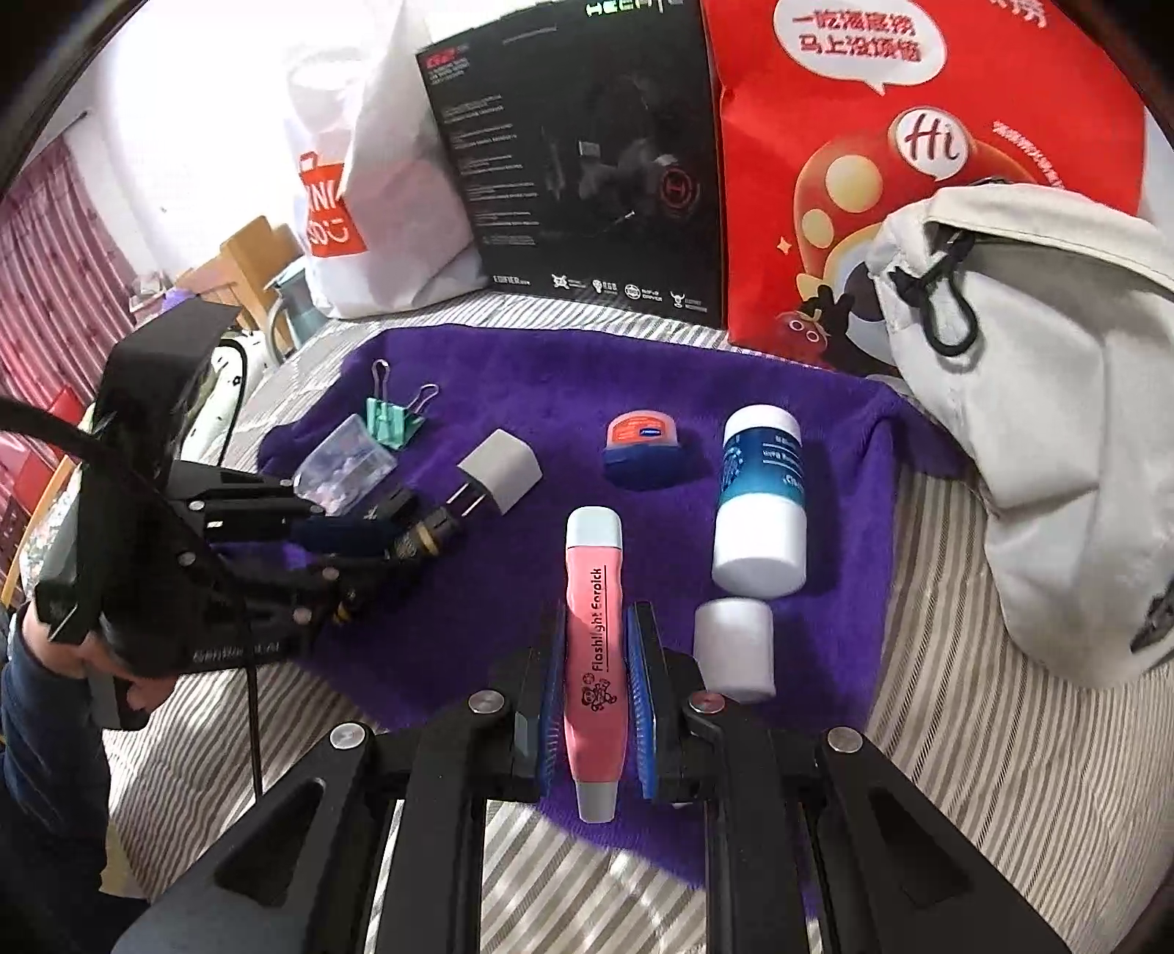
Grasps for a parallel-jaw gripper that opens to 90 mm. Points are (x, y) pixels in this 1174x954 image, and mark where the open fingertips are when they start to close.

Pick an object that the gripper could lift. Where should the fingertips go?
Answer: [[595, 500], [682, 420]]

